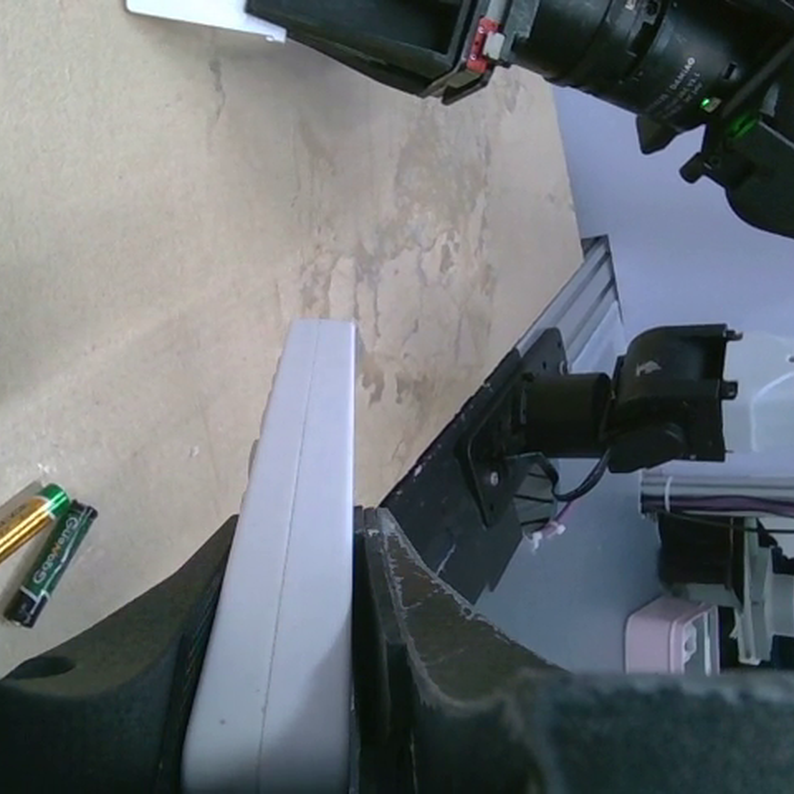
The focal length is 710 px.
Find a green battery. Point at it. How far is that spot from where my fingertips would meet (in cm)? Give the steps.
Where the fingertips would meet: at (311, 520), depth ~ 14.8 cm
Green battery: at (68, 533), depth ~ 23.7 cm
Ahead = object depth - fingertip depth = 23.7 - 14.8 = 8.9 cm
Right of the fingertips ~ -8.6 cm
Down from the fingertips ~ 1.9 cm
Total distance = sqrt(ahead**2 + right**2 + down**2) = sqrt(8.9**2 + (-8.6)**2 + 1.9**2) = 12.5 cm
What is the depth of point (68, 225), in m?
0.248
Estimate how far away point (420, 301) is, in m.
0.445
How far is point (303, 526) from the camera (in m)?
0.114
